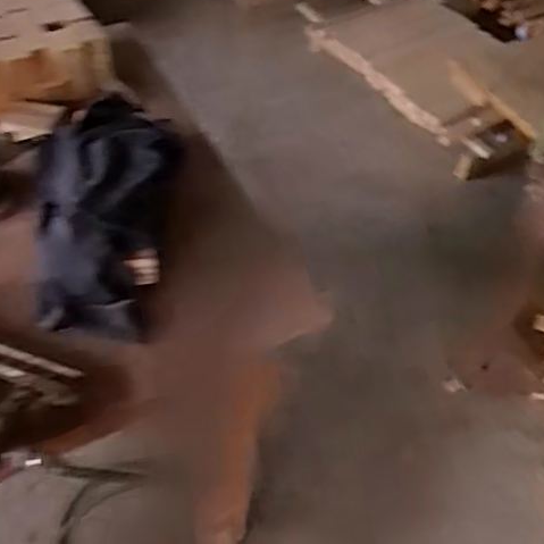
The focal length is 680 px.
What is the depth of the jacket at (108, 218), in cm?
94.3
